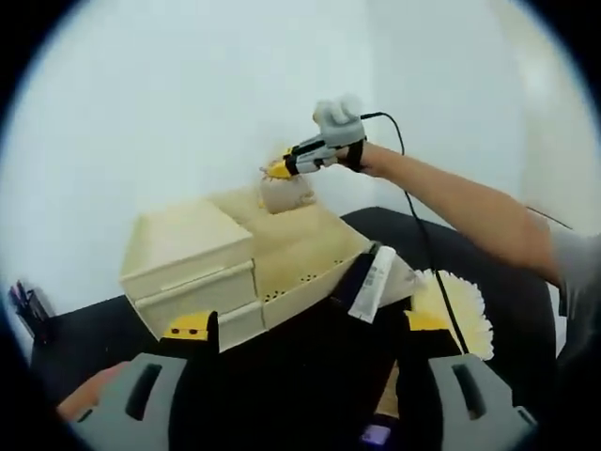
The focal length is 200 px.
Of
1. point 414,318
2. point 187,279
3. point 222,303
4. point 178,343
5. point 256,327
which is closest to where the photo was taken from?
point 178,343

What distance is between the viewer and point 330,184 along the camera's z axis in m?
0.560

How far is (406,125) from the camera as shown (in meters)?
0.531

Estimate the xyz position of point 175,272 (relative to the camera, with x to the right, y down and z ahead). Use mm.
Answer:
(-111, 40, 142)

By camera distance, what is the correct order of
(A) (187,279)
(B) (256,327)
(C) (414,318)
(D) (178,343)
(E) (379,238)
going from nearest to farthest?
1. (D) (178,343)
2. (C) (414,318)
3. (A) (187,279)
4. (B) (256,327)
5. (E) (379,238)

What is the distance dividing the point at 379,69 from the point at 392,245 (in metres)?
0.600

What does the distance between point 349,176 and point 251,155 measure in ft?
1.108

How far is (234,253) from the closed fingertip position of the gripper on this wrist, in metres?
0.085

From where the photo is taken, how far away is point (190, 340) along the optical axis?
7.0 centimetres

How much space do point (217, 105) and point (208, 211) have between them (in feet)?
0.706

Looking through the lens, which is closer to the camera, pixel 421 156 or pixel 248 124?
pixel 248 124

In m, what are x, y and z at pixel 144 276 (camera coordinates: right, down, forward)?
(-0.134, 0.042, 0.122)

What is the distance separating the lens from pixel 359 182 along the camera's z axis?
64.8 cm

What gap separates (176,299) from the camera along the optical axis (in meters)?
0.147

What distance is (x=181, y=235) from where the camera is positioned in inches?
7.29

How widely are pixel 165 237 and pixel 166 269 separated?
6.6 centimetres

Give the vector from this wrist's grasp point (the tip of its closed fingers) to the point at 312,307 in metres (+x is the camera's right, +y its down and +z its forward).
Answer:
(0.014, 0.071, 0.158)

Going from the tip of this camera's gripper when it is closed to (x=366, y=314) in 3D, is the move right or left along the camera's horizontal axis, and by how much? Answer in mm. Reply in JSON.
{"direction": "right", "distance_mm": 89}

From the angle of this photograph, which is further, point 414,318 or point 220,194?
point 220,194

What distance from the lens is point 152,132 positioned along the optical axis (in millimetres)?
239

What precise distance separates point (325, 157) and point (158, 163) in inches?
11.53

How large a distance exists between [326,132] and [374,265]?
0.693ft

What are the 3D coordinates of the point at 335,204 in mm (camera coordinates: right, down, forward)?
(94, -68, 601)

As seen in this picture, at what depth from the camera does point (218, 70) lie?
0.268 m

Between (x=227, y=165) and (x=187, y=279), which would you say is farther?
(x=227, y=165)

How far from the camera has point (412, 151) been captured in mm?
549

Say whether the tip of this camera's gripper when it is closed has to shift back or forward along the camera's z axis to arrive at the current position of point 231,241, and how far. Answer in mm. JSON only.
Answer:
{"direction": "forward", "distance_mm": 47}
